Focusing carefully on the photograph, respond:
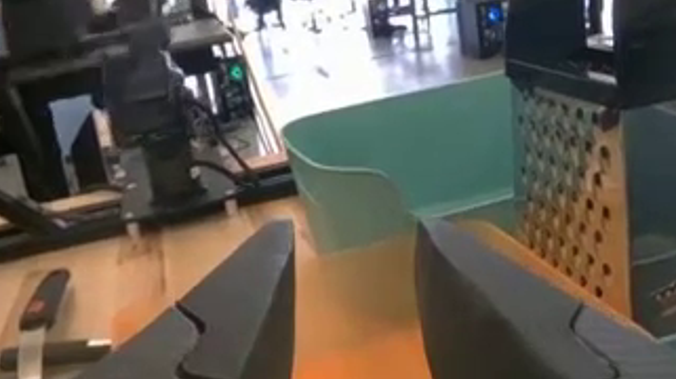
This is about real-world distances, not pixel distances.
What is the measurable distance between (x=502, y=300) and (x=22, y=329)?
1.817ft

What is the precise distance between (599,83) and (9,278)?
578 millimetres

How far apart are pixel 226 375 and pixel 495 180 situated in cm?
61.9

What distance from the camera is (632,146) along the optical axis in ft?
1.048

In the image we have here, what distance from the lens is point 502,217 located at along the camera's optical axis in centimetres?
46.9

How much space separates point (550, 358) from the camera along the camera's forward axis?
0.216 ft

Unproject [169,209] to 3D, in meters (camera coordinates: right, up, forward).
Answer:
(-0.181, -0.021, 0.728)

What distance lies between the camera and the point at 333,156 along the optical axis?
62.0 centimetres

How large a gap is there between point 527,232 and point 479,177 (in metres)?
0.230

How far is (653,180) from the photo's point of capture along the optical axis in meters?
0.326

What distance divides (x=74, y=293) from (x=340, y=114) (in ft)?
0.948

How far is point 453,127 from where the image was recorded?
0.639 metres

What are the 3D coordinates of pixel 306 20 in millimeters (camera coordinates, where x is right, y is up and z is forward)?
(-237, 1254, 4955)

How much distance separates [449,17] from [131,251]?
468.0 centimetres

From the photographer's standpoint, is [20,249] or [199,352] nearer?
[199,352]

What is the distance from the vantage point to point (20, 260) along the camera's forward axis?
0.706 meters

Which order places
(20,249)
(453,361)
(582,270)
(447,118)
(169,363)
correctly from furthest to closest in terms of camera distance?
(20,249), (447,118), (582,270), (453,361), (169,363)

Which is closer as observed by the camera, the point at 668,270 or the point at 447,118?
the point at 668,270

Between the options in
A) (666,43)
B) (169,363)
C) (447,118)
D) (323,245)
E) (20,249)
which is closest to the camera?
(169,363)

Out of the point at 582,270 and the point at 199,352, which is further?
the point at 582,270

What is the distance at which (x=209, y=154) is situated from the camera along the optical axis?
78.1 cm

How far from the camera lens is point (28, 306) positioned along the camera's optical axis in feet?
1.937

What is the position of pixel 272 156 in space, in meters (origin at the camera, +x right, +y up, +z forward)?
(-0.081, 0.041, 0.839)
